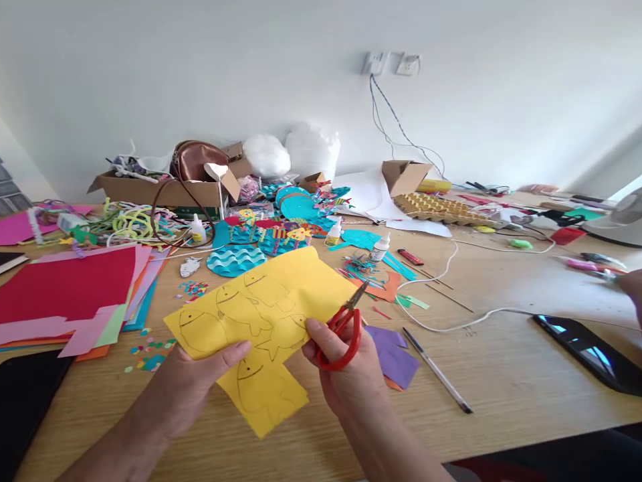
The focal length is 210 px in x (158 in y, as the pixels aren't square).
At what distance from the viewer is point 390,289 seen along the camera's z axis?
503 millimetres

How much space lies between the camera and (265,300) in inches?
8.49

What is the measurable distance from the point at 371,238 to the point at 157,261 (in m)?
0.614

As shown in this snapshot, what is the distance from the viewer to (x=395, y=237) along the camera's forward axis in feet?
2.548

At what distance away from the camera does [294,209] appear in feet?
2.441

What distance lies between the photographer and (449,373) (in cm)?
34.9

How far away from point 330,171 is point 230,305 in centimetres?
101.4

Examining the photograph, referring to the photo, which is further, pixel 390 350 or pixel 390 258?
pixel 390 258

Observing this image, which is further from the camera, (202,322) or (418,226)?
(418,226)

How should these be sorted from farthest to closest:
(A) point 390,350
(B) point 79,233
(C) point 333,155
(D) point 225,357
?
(C) point 333,155
(B) point 79,233
(A) point 390,350
(D) point 225,357

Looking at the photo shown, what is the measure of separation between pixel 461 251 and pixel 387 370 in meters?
0.562

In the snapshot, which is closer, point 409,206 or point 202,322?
point 202,322

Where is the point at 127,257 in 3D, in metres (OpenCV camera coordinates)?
(-0.428, 0.050, 0.387)

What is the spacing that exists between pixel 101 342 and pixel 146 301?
3.68 inches

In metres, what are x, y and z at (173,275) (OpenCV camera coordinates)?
(-0.314, 0.099, 0.392)

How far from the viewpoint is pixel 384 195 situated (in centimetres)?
106.5

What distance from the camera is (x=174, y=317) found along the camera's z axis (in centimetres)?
18.1

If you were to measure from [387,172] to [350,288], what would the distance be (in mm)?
1054

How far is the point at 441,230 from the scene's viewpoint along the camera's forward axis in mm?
869

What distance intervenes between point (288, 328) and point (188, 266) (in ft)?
1.126

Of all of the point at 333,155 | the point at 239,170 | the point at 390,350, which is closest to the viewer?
the point at 390,350

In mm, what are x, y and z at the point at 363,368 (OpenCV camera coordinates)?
(36, 149, 199)

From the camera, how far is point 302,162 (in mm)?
994
